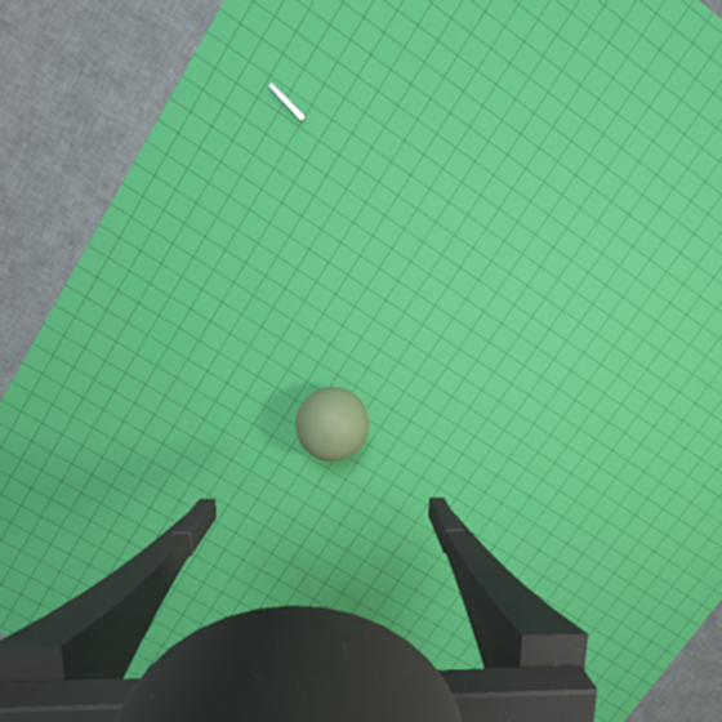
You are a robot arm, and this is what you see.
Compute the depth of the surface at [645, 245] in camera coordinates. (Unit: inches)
The depth is 12.8 inches.
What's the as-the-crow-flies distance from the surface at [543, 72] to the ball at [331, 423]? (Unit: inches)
Approximately 14.6 inches.
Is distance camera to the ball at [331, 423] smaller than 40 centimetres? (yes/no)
yes
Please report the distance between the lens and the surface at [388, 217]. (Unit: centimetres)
It's roughly 31.5 centimetres from the lens.
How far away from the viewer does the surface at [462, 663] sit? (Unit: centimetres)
Roughly 36.9 centimetres.
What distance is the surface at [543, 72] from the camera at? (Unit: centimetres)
It's 30.5 centimetres away.
